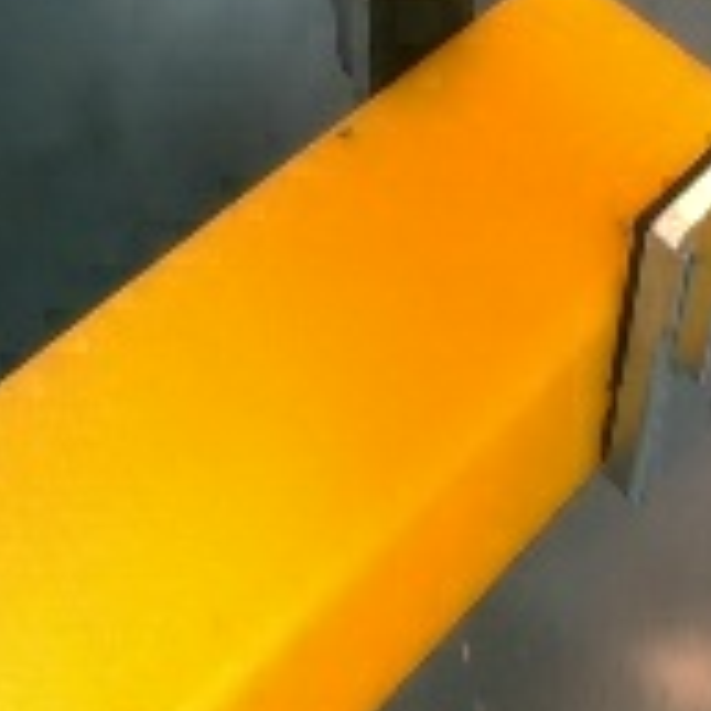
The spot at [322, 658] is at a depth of 0.097 m.
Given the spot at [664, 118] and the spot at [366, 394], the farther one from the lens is the spot at [664, 118].
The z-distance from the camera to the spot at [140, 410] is 0.107 m.
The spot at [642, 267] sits 0.105 m from the camera.
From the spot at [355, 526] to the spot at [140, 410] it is 0.029 m.
